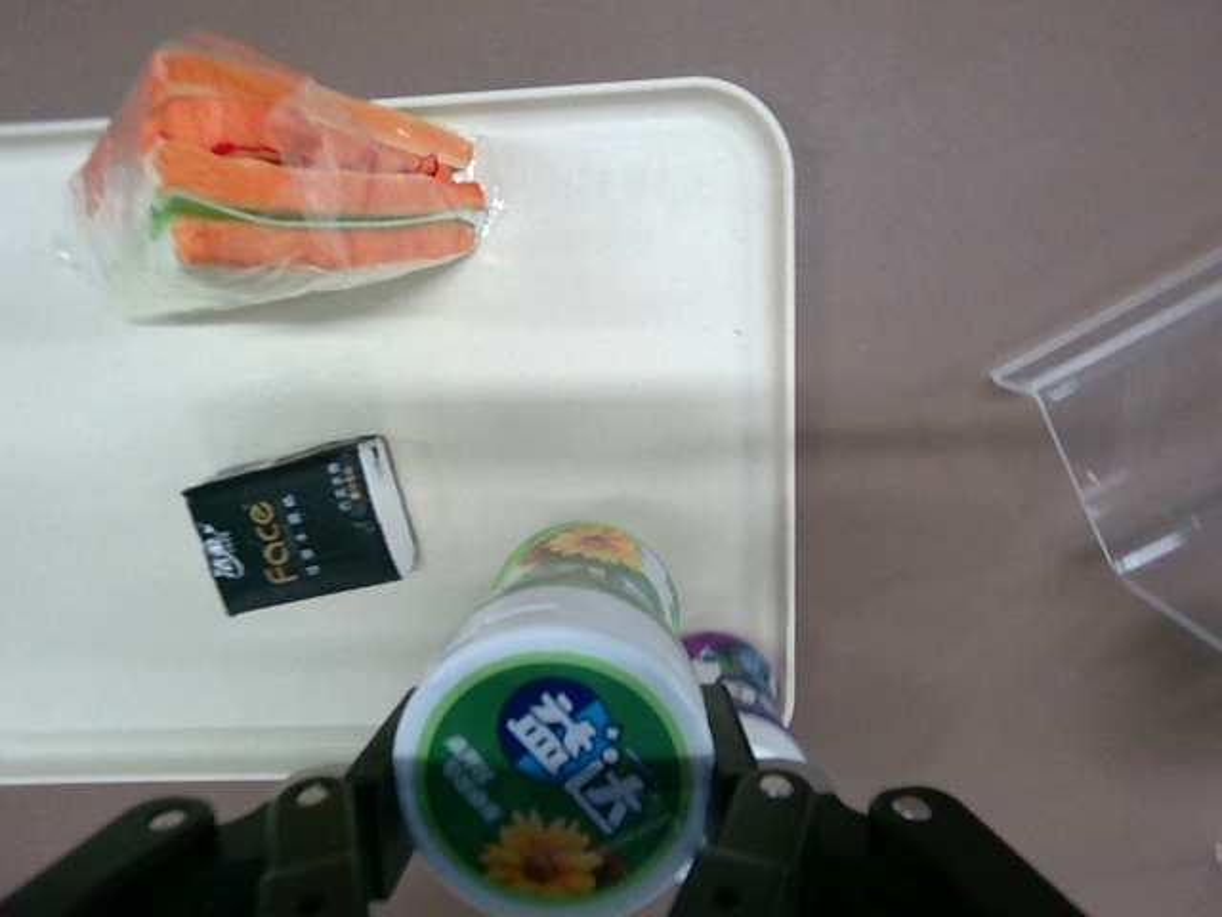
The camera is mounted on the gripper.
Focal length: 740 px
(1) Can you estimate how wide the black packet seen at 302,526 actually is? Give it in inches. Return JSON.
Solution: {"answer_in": 2.1}
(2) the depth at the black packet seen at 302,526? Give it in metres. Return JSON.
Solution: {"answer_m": 0.269}
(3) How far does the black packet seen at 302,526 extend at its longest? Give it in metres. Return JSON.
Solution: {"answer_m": 0.074}
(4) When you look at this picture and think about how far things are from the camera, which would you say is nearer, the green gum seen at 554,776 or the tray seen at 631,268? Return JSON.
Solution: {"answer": "green gum"}
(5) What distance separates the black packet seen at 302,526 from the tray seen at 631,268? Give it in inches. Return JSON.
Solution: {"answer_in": 6.1}
